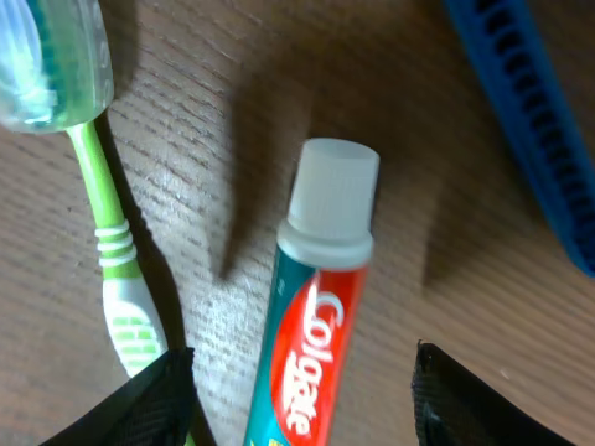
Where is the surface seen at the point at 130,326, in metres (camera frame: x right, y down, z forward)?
(-0.043, 0.027, 0.103)

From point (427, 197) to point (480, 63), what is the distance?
0.108 feet

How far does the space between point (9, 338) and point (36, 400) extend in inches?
1.01

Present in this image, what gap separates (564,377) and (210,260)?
0.374 feet

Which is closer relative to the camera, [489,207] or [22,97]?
[22,97]

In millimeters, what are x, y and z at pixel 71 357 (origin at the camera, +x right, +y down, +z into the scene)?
(-70, 42, 124)

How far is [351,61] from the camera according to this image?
0.089 meters

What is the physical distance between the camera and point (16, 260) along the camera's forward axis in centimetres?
11.0

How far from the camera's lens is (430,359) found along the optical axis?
0.274 ft

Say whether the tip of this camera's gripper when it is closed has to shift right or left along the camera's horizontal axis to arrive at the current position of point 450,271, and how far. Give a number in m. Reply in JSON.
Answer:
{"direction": "right", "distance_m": 0.044}

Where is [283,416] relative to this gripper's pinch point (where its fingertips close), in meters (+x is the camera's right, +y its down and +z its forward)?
(-0.002, 0.015, 0.005)

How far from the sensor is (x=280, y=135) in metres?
0.096

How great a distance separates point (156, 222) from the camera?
0.105 m

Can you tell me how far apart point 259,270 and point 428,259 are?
0.046 meters

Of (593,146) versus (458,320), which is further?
(458,320)

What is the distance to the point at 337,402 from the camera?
5.09 inches

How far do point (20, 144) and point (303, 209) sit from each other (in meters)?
0.072

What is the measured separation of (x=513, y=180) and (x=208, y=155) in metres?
0.075

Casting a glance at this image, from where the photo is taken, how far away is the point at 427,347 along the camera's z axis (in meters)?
0.090

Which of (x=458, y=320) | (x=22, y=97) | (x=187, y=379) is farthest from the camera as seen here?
(x=458, y=320)

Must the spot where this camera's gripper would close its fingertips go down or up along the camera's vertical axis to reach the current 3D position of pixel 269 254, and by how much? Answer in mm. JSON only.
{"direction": "up", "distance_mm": 25}

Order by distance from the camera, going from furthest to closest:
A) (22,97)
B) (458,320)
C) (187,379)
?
(458,320) > (187,379) > (22,97)

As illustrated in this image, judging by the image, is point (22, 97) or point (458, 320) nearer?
point (22, 97)

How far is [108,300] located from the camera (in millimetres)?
101

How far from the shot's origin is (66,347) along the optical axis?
0.401ft

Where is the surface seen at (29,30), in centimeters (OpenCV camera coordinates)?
(-4.9, -3.5, 7.2)

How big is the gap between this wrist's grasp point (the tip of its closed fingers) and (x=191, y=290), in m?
0.037
